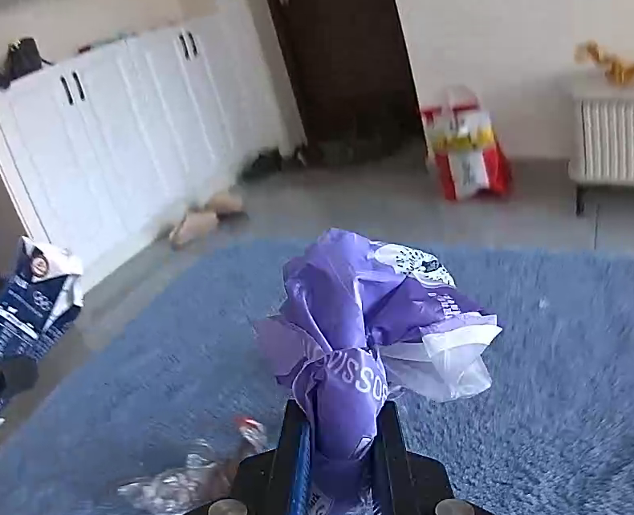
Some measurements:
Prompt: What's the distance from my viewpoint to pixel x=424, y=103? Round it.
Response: 1.8 metres

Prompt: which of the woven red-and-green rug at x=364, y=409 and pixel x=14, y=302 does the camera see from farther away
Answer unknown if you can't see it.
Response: unknown

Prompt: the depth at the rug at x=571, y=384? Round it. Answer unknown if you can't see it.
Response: 0.3 metres

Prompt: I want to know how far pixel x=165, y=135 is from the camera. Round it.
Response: 2.3 metres

